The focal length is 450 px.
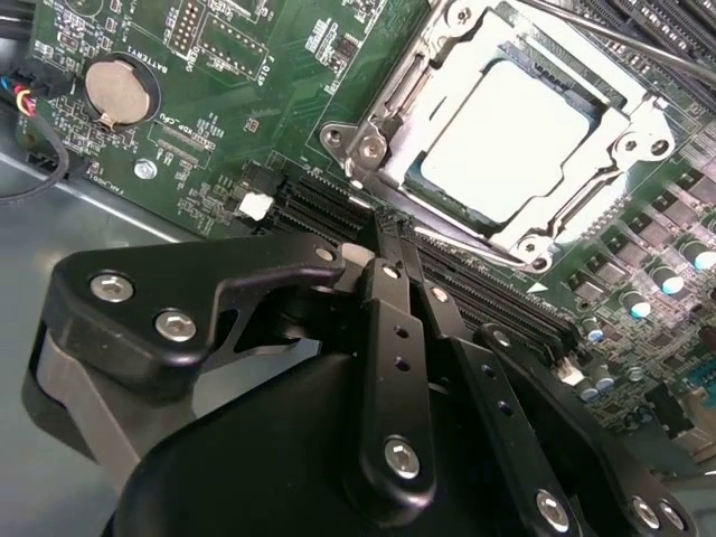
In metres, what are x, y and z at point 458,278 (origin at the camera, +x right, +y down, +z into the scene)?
(0.041, 0.005, 0.178)

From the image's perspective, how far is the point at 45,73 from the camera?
136 mm

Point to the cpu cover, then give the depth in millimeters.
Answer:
(640,125), 141 millimeters

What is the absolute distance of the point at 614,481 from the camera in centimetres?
8.0

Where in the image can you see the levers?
(640, 47)

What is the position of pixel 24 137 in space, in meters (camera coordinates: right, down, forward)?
(-0.115, -0.045, 0.152)

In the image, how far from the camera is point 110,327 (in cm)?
6.4

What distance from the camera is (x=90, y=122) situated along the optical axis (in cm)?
15.1

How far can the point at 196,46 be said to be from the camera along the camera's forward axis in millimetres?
136

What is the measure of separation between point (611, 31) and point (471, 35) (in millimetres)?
42

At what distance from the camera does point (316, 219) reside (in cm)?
16.5

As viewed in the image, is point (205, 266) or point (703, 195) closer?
point (205, 266)

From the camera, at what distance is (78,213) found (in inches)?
6.06

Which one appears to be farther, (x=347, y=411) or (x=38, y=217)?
(x=38, y=217)

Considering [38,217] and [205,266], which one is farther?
[38,217]

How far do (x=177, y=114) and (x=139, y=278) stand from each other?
0.306 feet

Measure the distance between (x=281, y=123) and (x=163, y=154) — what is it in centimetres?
4.5

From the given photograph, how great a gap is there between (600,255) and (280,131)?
12.9cm

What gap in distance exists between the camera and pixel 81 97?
0.480 feet
